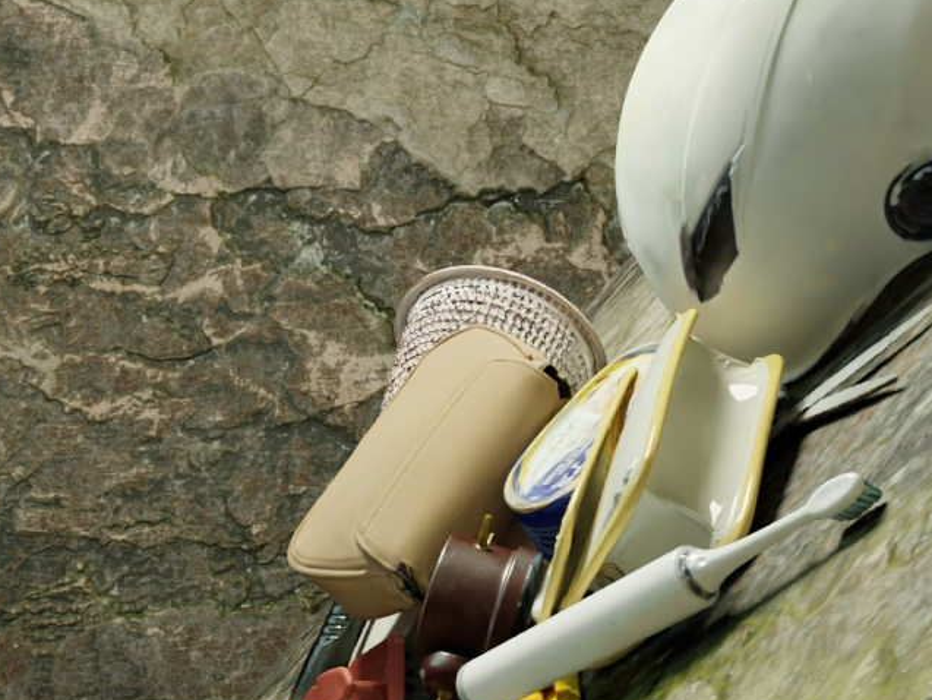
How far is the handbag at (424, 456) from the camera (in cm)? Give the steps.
Edges: (529, 349), (340, 605)
Physical span ≈ 20.2 cm
Span in the image = √((529 − 340)² + (605 − 349)²) = 318 px
Focal length ≈ 1340 px
Depth = focal length × physical span / span in the image = 1340 × 20.2 / 318 = 85.1 cm
